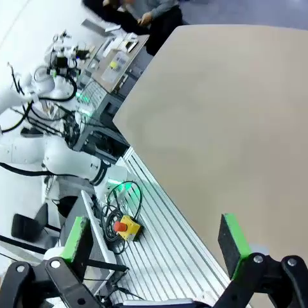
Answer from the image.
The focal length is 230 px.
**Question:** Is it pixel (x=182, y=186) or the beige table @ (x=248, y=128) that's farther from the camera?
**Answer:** Pixel (x=182, y=186)

